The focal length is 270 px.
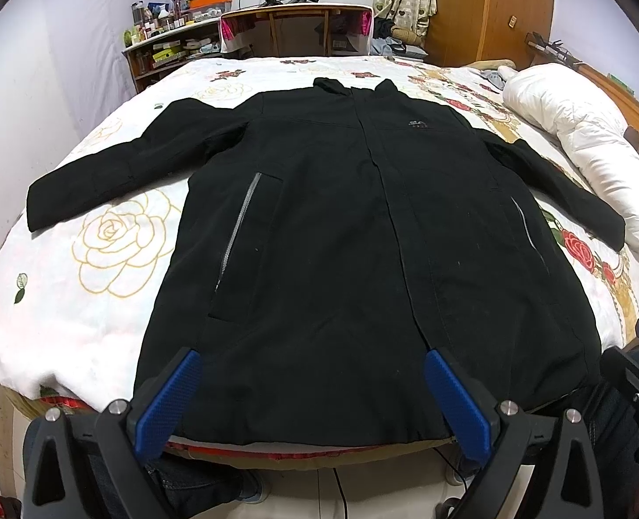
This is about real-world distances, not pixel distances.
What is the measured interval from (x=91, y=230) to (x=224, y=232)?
238mm

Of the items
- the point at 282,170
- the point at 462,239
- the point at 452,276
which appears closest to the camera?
the point at 452,276

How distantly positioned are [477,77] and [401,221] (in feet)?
4.694

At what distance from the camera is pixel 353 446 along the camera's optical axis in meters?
0.143

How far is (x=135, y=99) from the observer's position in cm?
58.4

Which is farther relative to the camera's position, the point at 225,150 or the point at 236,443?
the point at 225,150

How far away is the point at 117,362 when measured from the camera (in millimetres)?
196

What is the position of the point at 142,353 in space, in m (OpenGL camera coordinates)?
(-0.145, -0.076, -0.178)

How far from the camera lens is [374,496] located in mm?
392

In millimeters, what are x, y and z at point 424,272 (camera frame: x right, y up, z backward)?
(94, -11, -228)

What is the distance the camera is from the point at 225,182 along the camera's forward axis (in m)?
0.292

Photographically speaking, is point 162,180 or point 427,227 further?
point 162,180

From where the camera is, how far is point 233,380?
0.171 meters

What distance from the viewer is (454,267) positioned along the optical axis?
232mm

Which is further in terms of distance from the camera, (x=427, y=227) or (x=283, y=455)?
(x=427, y=227)

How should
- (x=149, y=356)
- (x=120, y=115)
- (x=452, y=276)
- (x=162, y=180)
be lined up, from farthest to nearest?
(x=120, y=115), (x=162, y=180), (x=452, y=276), (x=149, y=356)

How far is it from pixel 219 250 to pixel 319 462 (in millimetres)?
220

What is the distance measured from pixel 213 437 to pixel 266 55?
2050 millimetres

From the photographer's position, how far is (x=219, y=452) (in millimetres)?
177

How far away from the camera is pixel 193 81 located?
74.1cm

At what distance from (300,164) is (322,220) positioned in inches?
4.00

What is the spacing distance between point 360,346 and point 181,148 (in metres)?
0.367

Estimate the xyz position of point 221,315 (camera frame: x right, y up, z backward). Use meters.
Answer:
(-0.080, -0.046, -0.207)
